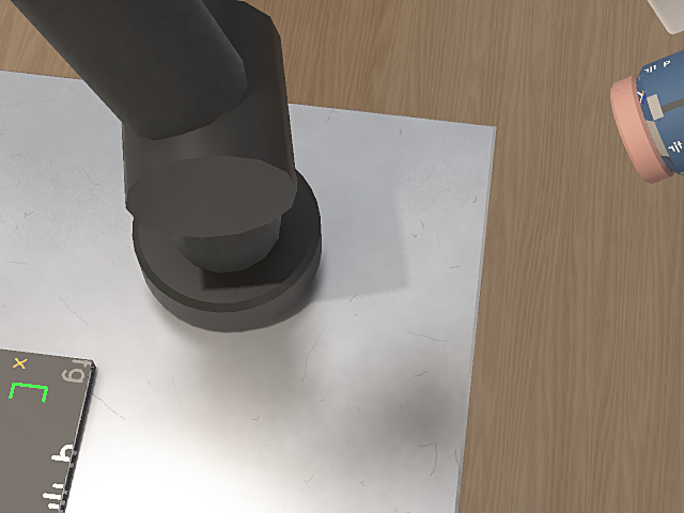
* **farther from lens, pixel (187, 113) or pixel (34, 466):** pixel (34, 466)
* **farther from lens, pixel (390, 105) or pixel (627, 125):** pixel (390, 105)
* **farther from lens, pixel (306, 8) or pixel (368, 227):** pixel (306, 8)
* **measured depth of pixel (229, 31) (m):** 0.642
